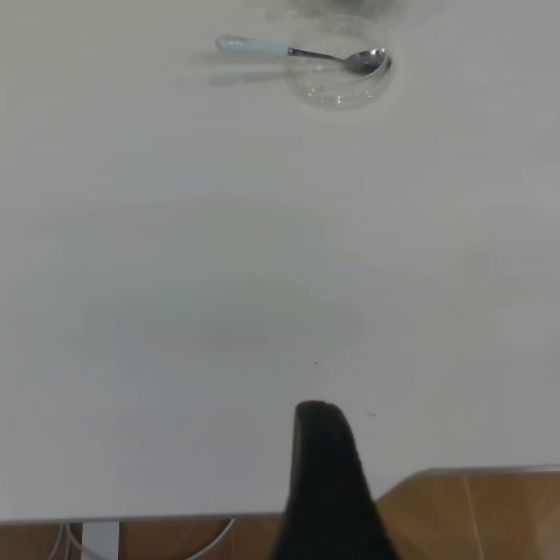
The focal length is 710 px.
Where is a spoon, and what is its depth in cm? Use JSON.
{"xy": [363, 63], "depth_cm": 59.4}
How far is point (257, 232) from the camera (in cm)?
53.4
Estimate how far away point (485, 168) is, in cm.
54.7
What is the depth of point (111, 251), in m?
0.531
